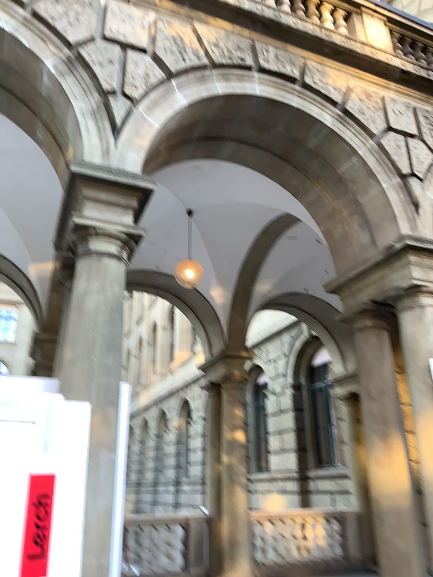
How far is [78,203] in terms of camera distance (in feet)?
11.4

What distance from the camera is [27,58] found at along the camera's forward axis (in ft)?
12.5

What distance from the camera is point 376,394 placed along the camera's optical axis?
4727mm

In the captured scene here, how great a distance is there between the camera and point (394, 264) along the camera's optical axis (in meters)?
4.65

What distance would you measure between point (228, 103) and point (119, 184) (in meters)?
1.66

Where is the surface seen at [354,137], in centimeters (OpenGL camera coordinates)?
(139, 146, -482)

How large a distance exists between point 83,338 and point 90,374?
25 cm

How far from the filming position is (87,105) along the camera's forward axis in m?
3.77

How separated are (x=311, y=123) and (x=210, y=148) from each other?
3.41 feet

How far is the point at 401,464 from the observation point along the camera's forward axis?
4.43m

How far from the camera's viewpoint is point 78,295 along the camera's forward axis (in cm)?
331

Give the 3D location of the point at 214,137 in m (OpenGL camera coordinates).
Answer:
(-0.01, 1.44, -4.76)

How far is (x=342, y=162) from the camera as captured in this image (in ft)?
16.0

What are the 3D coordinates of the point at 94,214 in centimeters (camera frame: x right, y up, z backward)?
(-85, 48, -339)

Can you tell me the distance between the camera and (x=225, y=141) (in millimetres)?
4820

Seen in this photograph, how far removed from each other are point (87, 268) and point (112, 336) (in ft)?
1.67

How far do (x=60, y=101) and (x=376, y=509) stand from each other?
452 centimetres

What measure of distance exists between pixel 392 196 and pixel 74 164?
3.04 meters
